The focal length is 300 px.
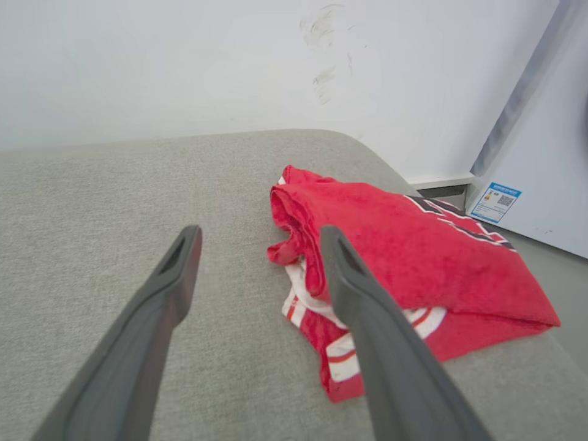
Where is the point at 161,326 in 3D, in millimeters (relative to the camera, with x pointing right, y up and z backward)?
(-31, -25, -68)

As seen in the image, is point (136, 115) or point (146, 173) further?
point (136, 115)

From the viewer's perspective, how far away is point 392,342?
6.9 cm

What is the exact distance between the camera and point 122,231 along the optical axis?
0.243 metres

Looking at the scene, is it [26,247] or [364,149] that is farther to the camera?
[364,149]

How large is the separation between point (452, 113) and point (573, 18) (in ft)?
0.882

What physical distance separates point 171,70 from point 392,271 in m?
0.514

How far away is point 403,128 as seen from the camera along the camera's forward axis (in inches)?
29.61

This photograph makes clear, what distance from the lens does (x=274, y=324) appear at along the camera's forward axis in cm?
20.5

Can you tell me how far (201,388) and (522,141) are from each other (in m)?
0.815

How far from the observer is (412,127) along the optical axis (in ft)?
2.485

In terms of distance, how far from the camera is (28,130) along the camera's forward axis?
49.1cm

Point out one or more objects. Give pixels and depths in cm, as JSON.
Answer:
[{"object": "red shirt", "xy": [405, 258], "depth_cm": 22.7}]

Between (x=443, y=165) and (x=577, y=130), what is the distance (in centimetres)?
28.1

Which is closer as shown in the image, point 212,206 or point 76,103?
point 212,206

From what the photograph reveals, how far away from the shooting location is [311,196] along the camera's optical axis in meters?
0.246

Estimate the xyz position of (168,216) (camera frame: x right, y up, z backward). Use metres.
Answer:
(-0.115, 0.004, -0.265)

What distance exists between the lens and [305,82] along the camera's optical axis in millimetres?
605
